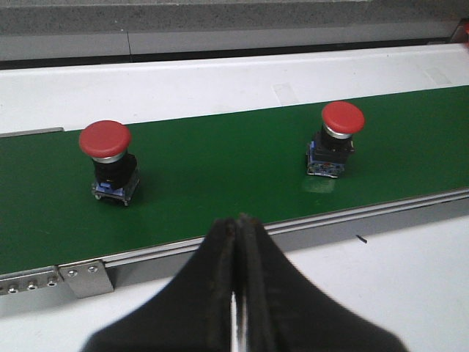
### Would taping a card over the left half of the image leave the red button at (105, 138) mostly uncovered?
no

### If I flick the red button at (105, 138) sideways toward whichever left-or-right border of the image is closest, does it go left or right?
left

